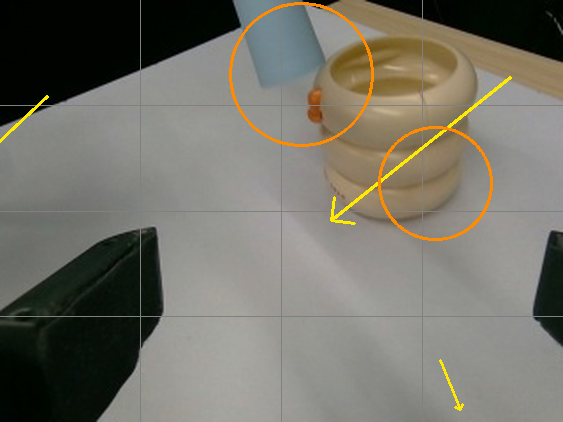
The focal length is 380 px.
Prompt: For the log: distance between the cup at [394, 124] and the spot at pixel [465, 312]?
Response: Around 11.9 centimeters, point to point.

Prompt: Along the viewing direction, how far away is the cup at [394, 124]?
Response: Close to 21.0 centimeters.

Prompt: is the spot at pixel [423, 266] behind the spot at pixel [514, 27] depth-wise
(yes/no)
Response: No

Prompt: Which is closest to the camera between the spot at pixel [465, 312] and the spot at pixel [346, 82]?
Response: Looks like the spot at pixel [465, 312].

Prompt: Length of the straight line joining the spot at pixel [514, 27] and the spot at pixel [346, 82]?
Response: 125.8 centimeters or so.

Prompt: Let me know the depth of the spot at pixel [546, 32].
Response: 122.1 centimeters or so.

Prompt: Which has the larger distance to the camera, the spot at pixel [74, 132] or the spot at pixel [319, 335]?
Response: I'd go with the spot at pixel [74, 132].

